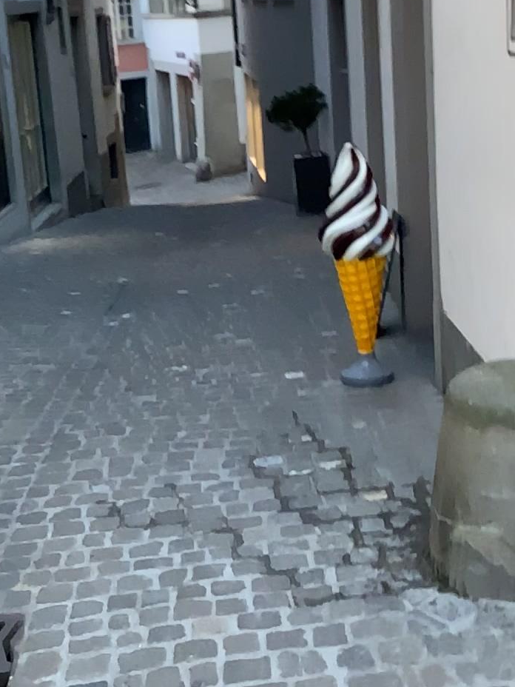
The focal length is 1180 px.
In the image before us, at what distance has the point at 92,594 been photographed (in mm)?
2972

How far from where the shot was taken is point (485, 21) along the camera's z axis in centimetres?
318

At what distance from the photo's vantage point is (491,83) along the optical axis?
3149 millimetres

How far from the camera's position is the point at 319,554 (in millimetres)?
3035

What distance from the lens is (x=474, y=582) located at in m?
2.74

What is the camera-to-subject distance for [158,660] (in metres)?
2.63

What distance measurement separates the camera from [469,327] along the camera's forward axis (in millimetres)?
3773

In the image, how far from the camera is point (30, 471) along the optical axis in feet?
12.6

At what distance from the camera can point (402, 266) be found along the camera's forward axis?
4.83 m
